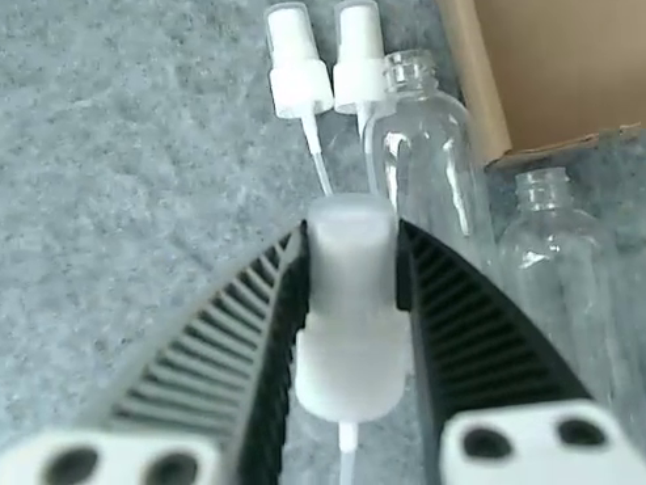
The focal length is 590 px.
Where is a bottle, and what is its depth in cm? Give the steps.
Position in the image: (422, 167)
Opposite edges: (370, 181), (474, 162)
Size in the image = √((474 − 370)² + (181 − 162)²) = 106 px
Physical size ≈ 4.3 cm
Distance from the camera = focal length × physical size / size in the image = 590 × 4.3 / 106 = 23.9 cm
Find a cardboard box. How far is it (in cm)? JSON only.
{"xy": [644, 5], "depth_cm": 24.5}
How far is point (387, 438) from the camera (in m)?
0.227
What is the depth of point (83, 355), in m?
0.244
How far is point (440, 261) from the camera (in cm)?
12.2
